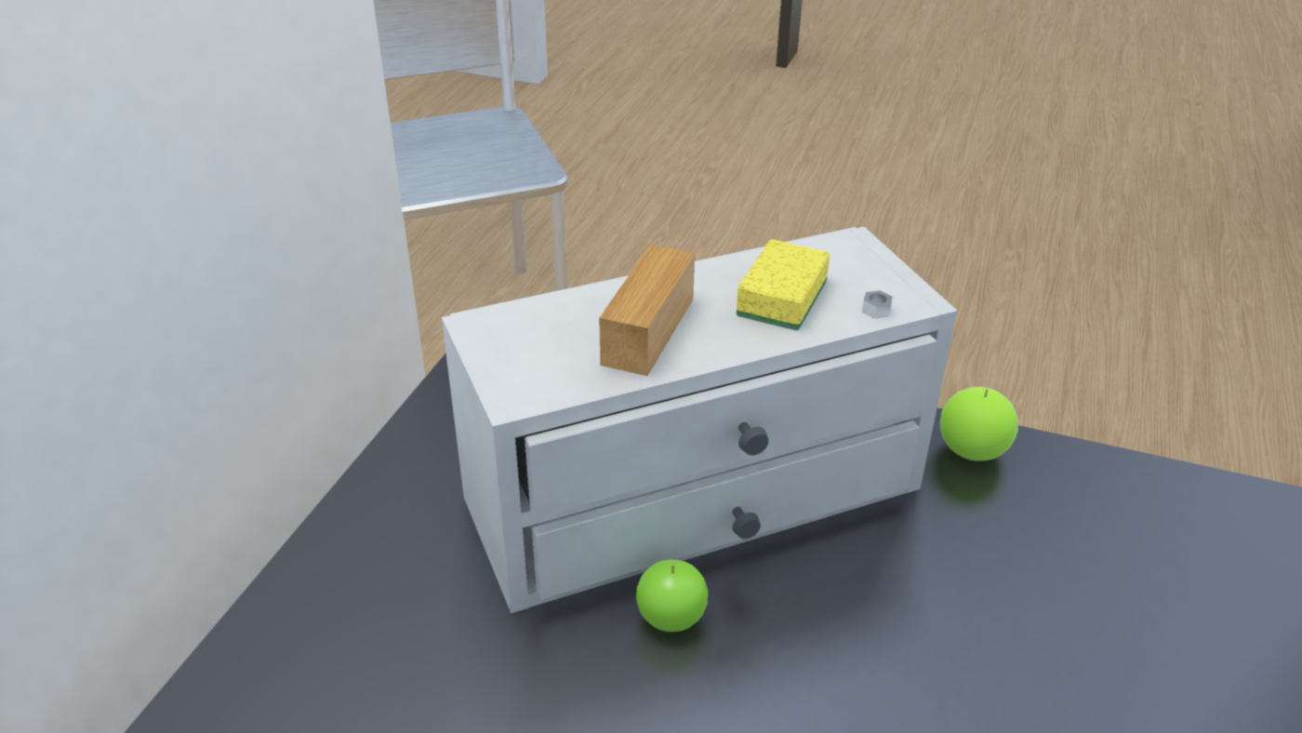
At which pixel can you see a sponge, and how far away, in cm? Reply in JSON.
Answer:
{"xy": [782, 285], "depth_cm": 104.5}

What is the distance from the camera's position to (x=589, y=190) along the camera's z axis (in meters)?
3.353

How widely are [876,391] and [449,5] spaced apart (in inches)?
70.61

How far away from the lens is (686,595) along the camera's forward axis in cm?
102.1

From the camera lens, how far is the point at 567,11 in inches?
178.66

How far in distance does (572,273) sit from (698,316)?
1.951m

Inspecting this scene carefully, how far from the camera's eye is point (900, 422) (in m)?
1.183

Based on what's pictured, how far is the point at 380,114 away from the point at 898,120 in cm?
271.7

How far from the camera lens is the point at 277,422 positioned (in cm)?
127.7

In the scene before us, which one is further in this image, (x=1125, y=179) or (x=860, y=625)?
(x=1125, y=179)

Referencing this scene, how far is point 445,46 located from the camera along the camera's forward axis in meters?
2.574

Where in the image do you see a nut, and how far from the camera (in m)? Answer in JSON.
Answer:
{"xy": [877, 304], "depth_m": 1.056}

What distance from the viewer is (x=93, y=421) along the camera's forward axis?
3.292 ft

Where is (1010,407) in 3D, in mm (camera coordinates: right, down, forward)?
(386, 44, 1217)

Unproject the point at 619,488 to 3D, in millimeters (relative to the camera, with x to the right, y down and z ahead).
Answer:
(-28, 110, 1015)

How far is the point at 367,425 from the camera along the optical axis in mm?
1475

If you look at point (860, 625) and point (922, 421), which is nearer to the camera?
point (860, 625)

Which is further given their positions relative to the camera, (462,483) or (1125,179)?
(1125,179)

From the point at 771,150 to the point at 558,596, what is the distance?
8.821 ft
